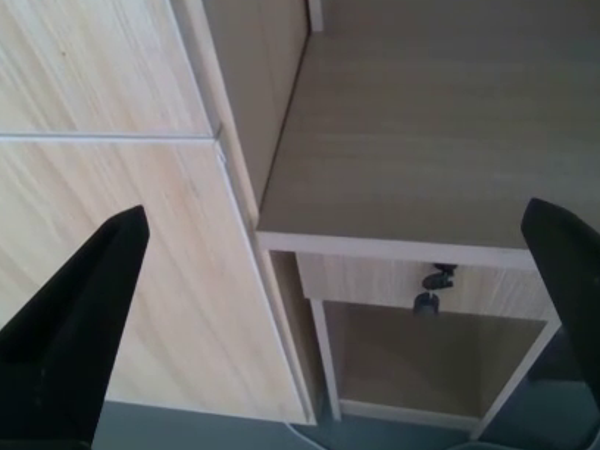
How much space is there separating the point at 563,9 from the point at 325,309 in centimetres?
47.9

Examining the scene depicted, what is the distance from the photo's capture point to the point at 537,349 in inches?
24.35

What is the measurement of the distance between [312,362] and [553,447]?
545mm

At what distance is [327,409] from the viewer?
1.01 metres

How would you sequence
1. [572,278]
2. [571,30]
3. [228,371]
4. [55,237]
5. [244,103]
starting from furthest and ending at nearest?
[228,371] → [571,30] → [55,237] → [244,103] → [572,278]

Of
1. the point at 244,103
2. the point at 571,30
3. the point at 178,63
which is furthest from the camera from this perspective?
the point at 571,30

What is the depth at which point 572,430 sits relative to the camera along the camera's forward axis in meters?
0.96

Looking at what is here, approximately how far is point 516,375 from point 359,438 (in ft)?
1.35

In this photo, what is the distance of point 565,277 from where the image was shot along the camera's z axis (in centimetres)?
11.1

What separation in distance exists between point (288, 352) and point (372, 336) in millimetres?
361

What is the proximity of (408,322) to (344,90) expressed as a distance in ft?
1.94

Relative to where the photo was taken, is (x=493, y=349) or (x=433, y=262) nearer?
(x=433, y=262)

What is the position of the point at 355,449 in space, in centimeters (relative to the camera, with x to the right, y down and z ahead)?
(11.1, 45.7, 96.7)

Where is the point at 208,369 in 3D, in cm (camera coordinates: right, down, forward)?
(-14.5, 22.8, 74.5)

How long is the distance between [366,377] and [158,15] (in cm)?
80.0

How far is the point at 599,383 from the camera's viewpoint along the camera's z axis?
0.322ft

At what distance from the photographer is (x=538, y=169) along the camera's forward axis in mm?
457

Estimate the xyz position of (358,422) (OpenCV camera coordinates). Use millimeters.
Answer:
(121, 415, 998)

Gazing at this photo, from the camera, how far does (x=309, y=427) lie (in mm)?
999

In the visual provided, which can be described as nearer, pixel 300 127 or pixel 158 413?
pixel 300 127

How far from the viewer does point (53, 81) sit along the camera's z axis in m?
0.34

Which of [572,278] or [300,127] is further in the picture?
[300,127]

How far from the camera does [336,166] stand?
48.4cm
